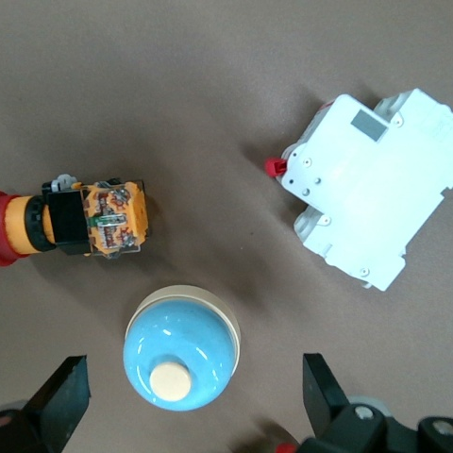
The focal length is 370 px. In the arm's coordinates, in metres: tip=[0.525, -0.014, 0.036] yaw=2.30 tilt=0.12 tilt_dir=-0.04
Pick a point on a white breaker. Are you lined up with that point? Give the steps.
White breaker: pixel (371, 172)
Spot straight below the gripper: (198, 348)
Offset right in the picture ≈ 0.074 m
Offset up in the picture ≈ 0.083 m
Picture right, in the arm's axes = (cos(yaw), sin(yaw)) = (cos(2.30), sin(2.30)) = (-0.666, 0.746)
Picture up, in the arm's axes = (-sin(yaw), cos(yaw)) = (-0.746, -0.666)
Move = offset right × picture right + offset up × picture up = 0.074 × (-0.666, 0.746) + 0.083 × (-0.746, -0.666) = (-0.111, 0.000) m
Goal = tip + move = (0.525, -0.014) + (-0.111, 0.000) = (0.414, -0.014) m
Distance to move = √((-0.111)² + 0.000²) = 0.111 m
Lined up (within 0.02 m)? 0.111 ≥ 0.02, so no
